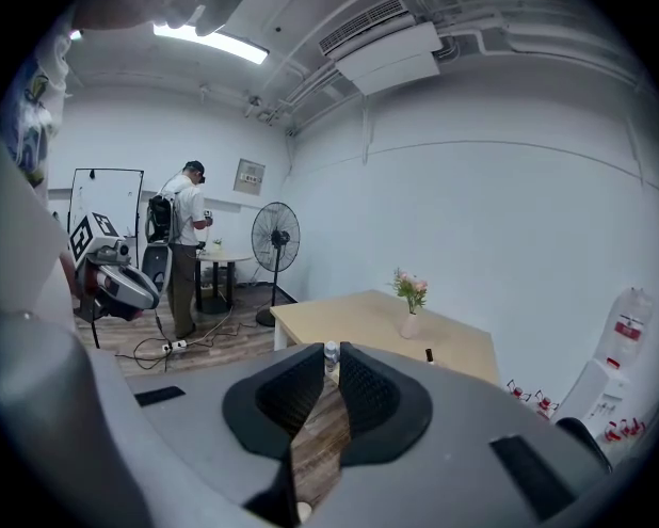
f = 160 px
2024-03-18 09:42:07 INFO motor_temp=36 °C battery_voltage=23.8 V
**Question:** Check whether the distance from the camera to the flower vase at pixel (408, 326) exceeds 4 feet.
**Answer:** No.

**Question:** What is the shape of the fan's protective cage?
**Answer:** Round

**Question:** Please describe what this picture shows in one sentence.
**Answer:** A gripper with dark jaws faces a wooden table bearing a vase of flowers in a white-walled room, where a person wearing a cap and a backpack stands near a large fan.

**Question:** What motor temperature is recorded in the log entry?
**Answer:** 36 °C

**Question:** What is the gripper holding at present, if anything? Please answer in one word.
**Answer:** Nothing

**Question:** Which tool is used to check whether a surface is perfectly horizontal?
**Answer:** A spirit level

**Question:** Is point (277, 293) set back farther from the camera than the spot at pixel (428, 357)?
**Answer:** Yes.

